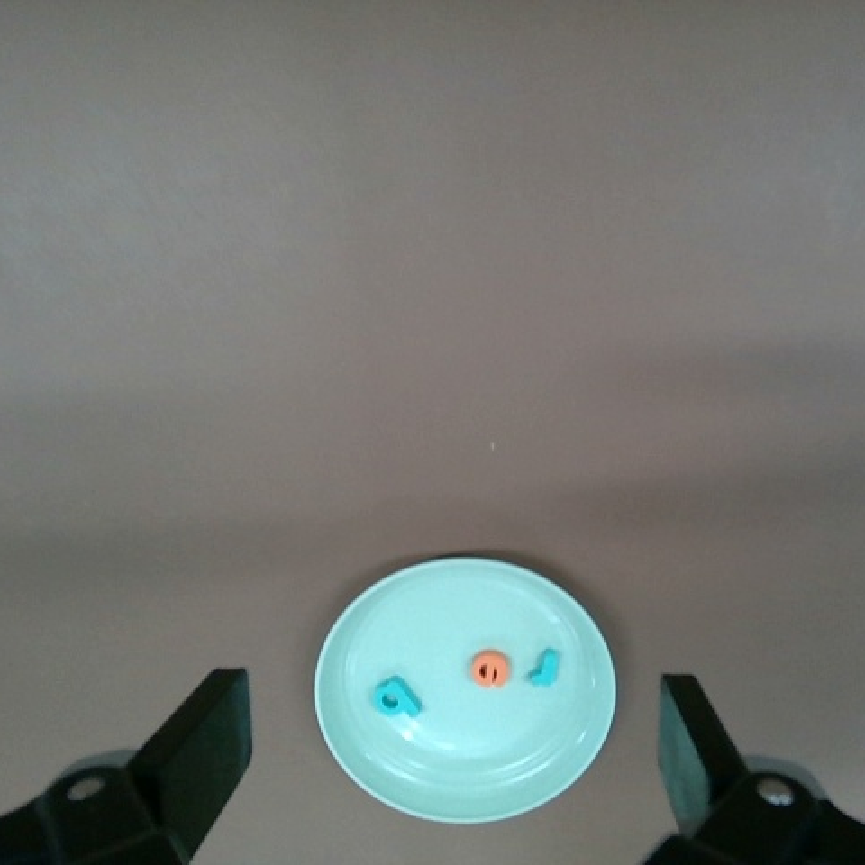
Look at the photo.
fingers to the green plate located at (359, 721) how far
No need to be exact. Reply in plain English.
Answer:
My estimate: 0.36 m.
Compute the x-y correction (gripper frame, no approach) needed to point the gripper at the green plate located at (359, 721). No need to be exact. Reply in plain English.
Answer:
Move 0.09 m left and 0.18 m down.
